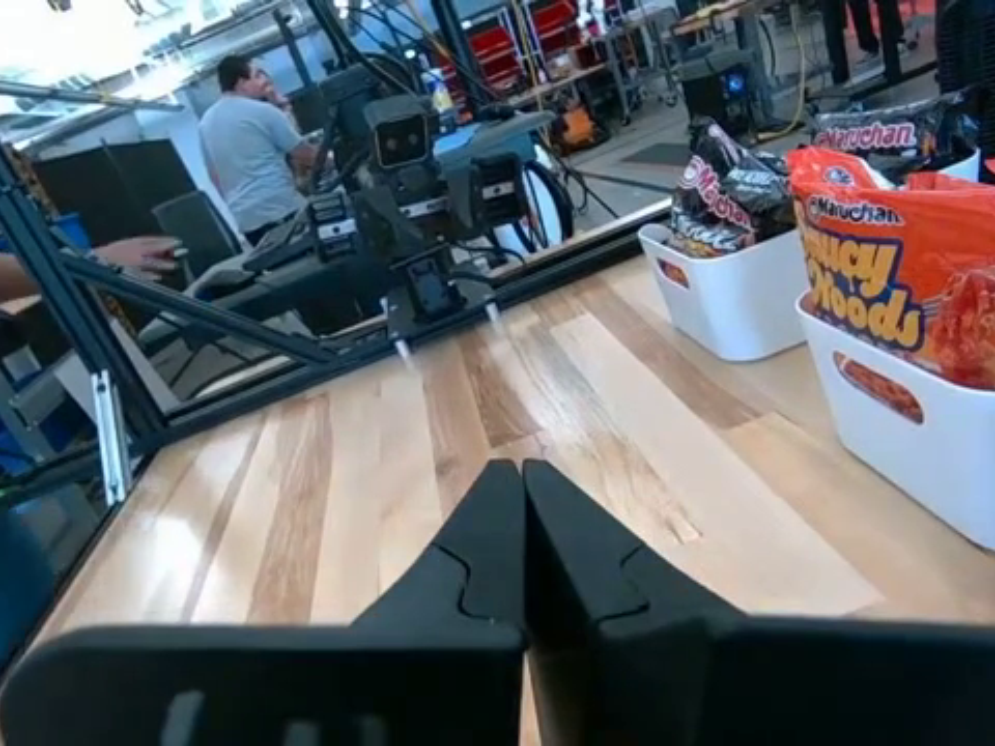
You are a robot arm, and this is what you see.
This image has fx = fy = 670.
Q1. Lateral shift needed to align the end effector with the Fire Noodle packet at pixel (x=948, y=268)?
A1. Right 0.161 m

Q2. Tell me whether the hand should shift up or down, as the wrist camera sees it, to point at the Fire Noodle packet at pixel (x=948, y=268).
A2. Up

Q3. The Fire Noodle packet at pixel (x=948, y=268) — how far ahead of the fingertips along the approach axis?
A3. Around 0.130 m

